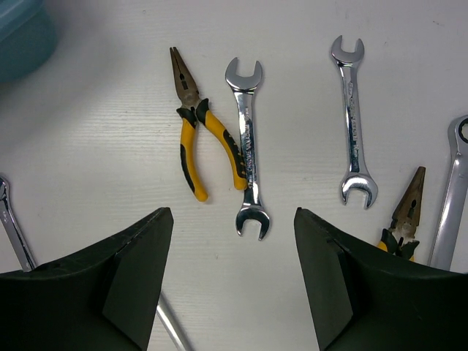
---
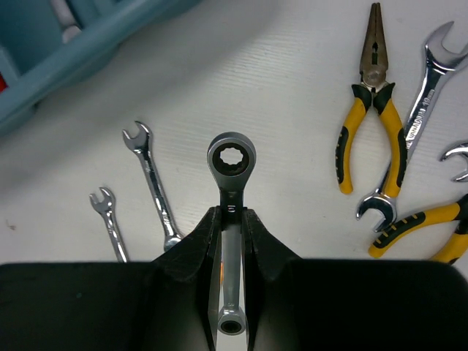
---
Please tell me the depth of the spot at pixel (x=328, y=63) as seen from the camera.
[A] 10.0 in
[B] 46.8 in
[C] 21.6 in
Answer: A
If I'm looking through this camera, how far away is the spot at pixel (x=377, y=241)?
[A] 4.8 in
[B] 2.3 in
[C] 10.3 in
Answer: C
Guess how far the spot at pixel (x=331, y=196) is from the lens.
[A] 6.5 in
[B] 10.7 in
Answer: B
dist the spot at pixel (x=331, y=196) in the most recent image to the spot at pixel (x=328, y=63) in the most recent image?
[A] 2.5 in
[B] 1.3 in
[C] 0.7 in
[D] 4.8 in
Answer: D
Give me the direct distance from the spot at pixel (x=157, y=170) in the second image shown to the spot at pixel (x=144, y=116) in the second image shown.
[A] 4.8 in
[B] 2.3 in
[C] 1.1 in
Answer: B
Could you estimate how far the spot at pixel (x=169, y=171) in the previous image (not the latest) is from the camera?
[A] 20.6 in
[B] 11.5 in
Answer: B
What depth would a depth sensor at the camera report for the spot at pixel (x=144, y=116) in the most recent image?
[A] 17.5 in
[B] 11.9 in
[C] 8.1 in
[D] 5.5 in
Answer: B
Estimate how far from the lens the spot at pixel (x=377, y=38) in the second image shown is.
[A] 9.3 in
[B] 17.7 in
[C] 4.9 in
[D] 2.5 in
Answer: A
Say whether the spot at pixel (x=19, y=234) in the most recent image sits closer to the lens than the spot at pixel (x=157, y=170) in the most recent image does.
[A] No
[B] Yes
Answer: A
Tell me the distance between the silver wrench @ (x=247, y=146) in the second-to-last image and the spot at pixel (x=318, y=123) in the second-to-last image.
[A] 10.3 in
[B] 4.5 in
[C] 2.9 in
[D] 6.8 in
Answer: C
